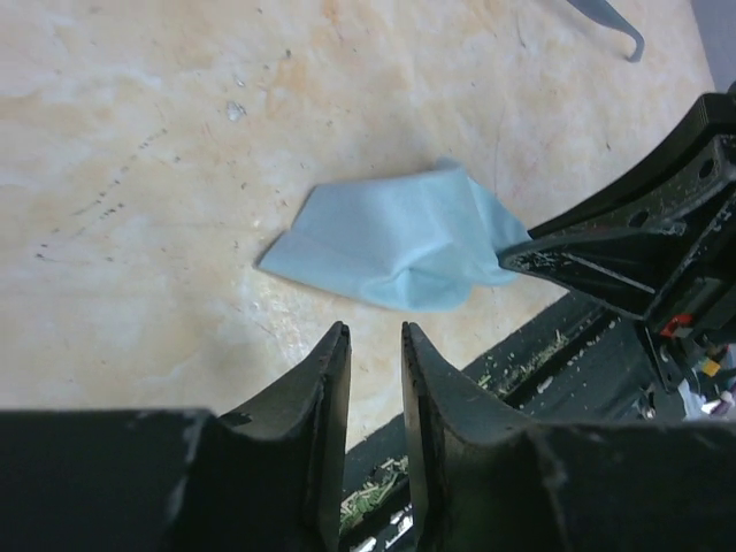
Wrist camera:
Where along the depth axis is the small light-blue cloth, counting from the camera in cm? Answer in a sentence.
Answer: Its depth is about 20.6 cm.
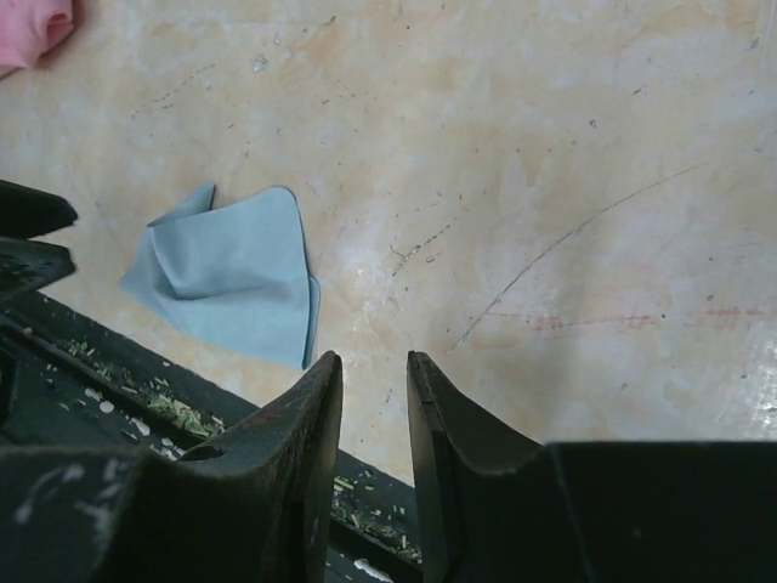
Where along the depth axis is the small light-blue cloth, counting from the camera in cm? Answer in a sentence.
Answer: Its depth is about 24.4 cm.
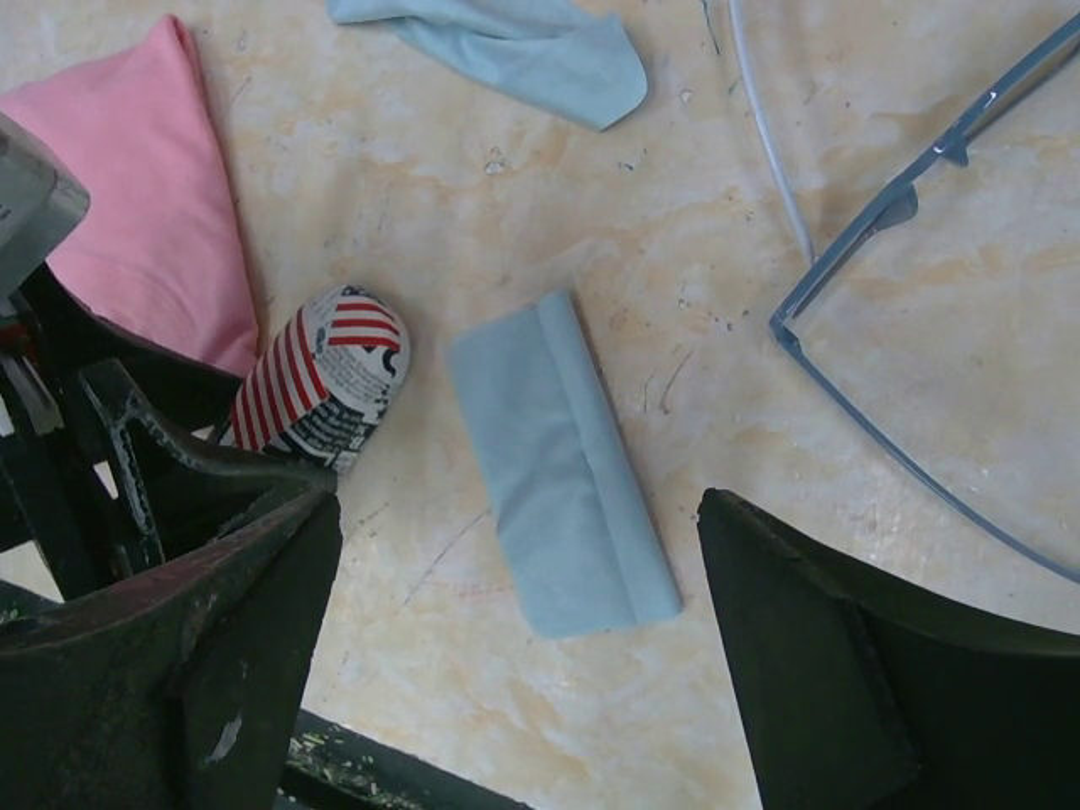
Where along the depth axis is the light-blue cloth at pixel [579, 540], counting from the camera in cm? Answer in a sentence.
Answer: Its depth is about 27.2 cm.
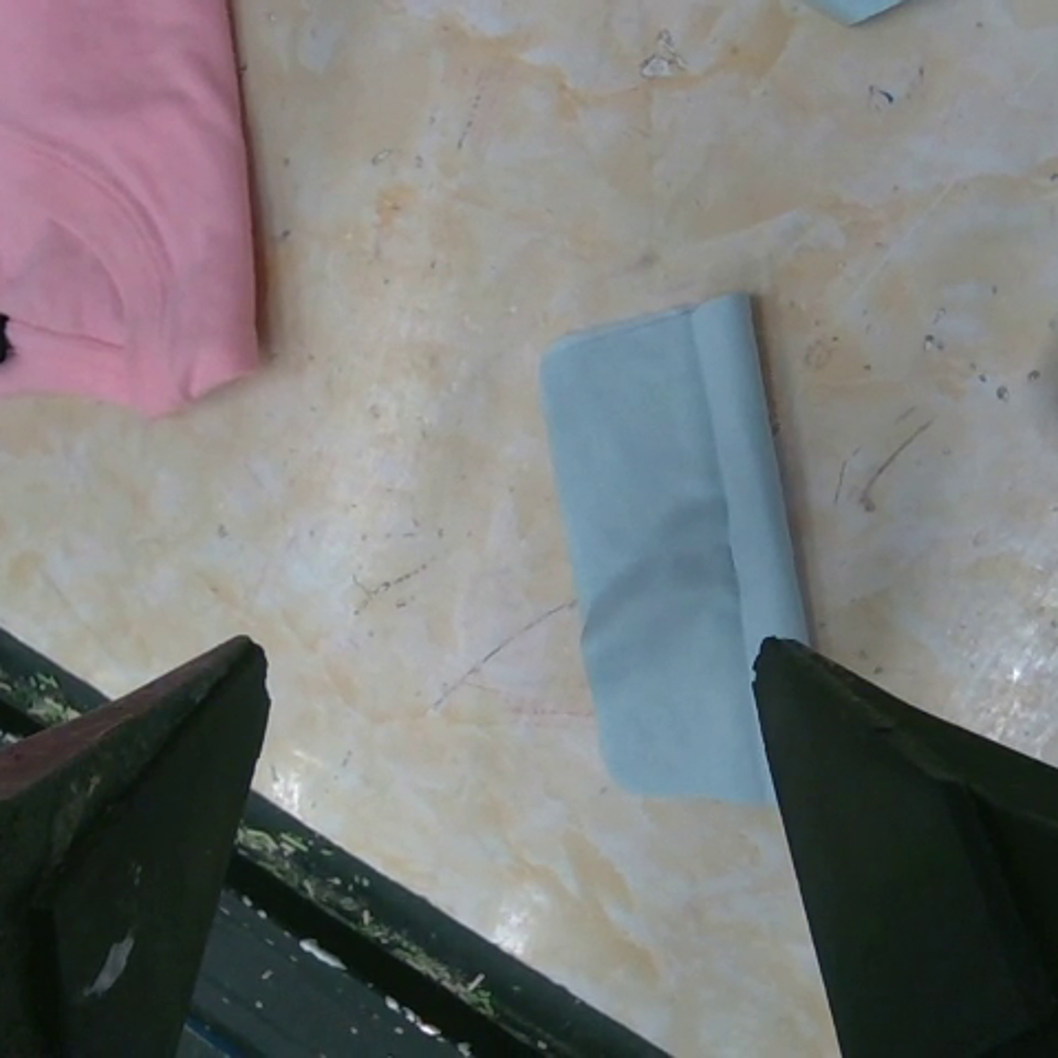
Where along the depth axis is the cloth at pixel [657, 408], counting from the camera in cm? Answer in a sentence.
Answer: Its depth is about 23.8 cm.
